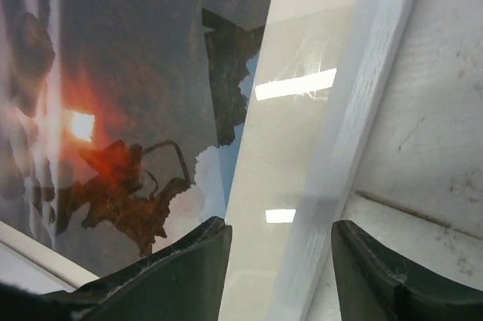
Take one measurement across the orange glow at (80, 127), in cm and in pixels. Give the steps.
True size: about 2.1 cm
Edge pixels: (79, 139), (83, 113)
Apparent size = sqrt((83 - 79)^2 + (139 - 113)^2) = 26 px
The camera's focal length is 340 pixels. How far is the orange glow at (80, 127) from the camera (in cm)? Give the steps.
Depth = focal length * true size / apparent size = 340 * 2.1 / 26 = 27.5 cm
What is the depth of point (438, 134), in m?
0.169
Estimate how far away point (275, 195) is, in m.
0.210
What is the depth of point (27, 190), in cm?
30.4
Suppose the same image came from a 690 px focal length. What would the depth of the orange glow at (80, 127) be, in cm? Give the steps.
Depth = focal length * true size / apparent size = 690 * 2.1 / 26 = 55.7 cm
